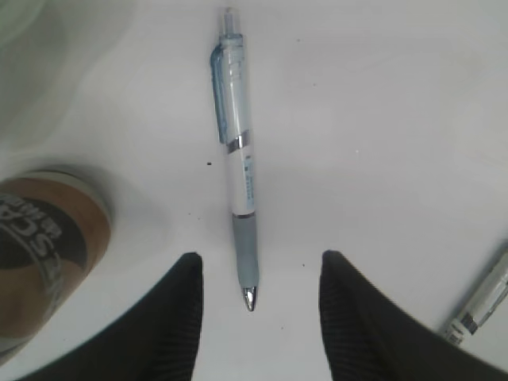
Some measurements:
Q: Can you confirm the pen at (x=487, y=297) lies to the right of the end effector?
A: yes
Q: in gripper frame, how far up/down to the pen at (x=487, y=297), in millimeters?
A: 58mm down
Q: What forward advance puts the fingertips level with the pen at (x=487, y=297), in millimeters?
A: 67mm
